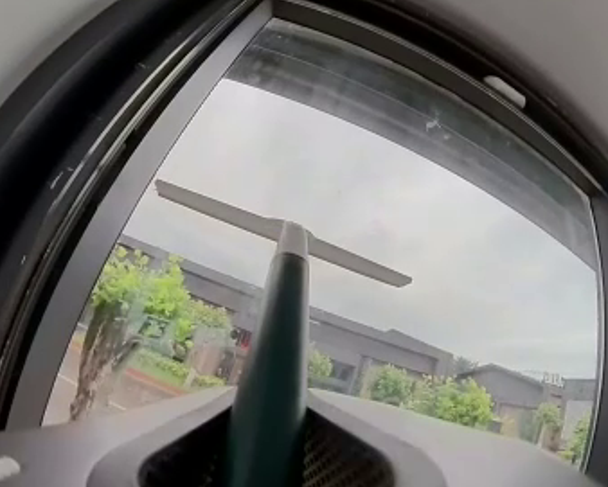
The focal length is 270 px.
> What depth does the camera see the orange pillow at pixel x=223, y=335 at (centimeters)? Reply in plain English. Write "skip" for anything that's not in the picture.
skip
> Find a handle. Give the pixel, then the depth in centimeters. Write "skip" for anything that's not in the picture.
x=263, y=396, 8.1 cm
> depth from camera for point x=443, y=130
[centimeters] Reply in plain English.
Seen from the camera, point x=443, y=130 lies at a depth of 40.2 cm.
